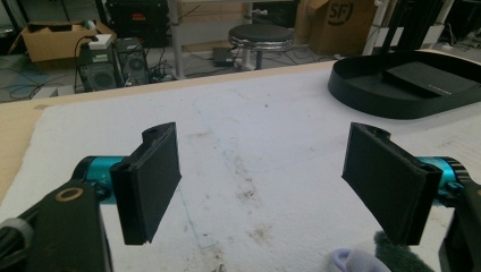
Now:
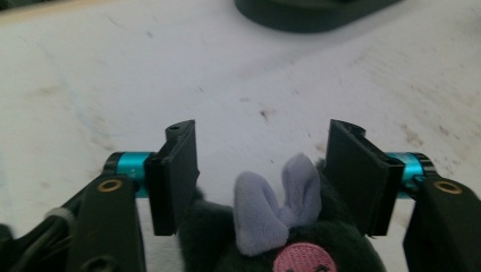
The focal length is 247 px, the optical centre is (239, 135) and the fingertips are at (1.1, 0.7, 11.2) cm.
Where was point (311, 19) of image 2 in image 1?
[398, 108]
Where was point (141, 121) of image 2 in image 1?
[269, 165]
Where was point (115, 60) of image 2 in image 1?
[244, 120]
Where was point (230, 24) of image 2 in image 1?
[328, 105]
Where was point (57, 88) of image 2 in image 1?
[207, 134]
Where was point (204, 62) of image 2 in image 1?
[311, 130]
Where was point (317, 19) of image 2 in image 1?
[403, 108]
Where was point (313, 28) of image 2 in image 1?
[399, 115]
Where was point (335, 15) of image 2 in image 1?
[419, 107]
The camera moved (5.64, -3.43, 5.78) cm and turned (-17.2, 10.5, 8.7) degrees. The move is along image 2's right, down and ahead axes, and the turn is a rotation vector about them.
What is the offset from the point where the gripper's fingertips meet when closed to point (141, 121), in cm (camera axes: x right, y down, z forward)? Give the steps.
Match in image 1: (269, 165)
Lens distortion: small
Without the rotation = (269, 165) rotated by (17.2, -10.5, -8.7) degrees = (222, 89)
Parallax in x = 222 - 141 = 81 px
Pixels from centre = 222 - 239 = -17 px
Depth = (focal length * move right - pixels from centre * move ahead) / parallax = (247 * 5.64 - (-17) * 5.78) / 81 = (1393.08 - (-98.26)) / 81 = 1491.34 / 81 = 18.4 cm
Right of the camera = (x - centre x) * depth / focal length = (141 - 239) * 18.4 / 247 = -7.3 cm
Down from the camera = (y - centre y) * depth / focal length = (121 - 135) * 18.4 / 247 = -1.0 cm
From the fingertips = (right, down, depth) - fingertips = (-7.3, -1.0, 18.4) - (1.1, 0.7, 11.2) = (-8.4, -1.7, 7.2) cm
Between the fingers? no
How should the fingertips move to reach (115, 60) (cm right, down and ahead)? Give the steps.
Match in image 1: (244, 120)
Lens distortion: small
Without the rotation = (244, 120) rotated by (17.2, -10.5, -8.7) degrees = (188, 44)
Parallax in x = 188 - 115 = 73 px
Pixels from centre = 188 - 239 = -51 px
Depth = (focal length * move right - pixels from centre * move ahead) / parallax = (247 * 5.64 - (-51) * 5.78) / 73 = (1393.08 - (-294.78)) / 73 = 1687.86 / 73 = 23.1 cm
Right of the camera ≈ -11.8 cm
Down from the camera ≈ -7.0 cm
From the fingertips = (right, down, depth) - fingertips = (-11.8, -7.0, 23.1) - (1.1, 0.7, 11.2) = (-12.9, -7.7, 11.9) cm
Between the fingers? no
